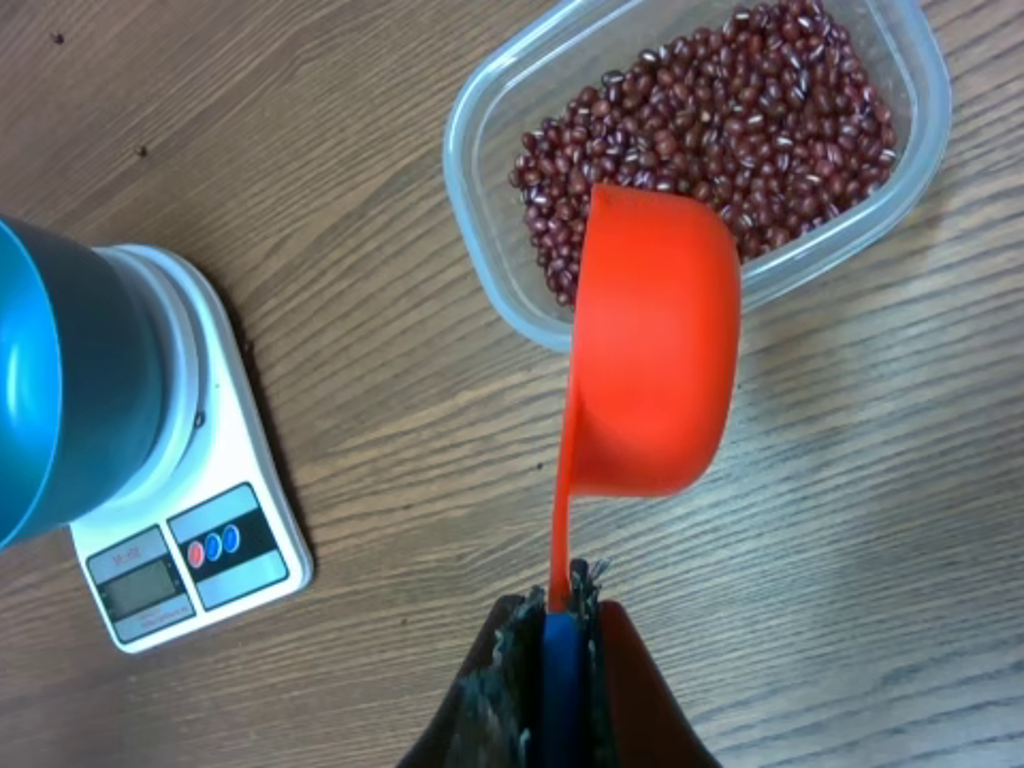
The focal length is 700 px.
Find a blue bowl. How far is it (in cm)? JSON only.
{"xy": [35, 376], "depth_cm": 38.6}
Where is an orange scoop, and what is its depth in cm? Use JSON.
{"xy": [656, 323], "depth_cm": 11.8}
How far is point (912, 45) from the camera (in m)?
0.20
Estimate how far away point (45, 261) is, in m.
0.29
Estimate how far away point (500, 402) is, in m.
0.33
